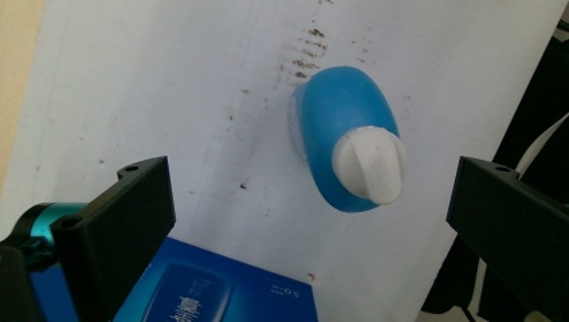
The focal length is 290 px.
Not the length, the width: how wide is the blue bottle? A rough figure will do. Roughly 0.05 meters.
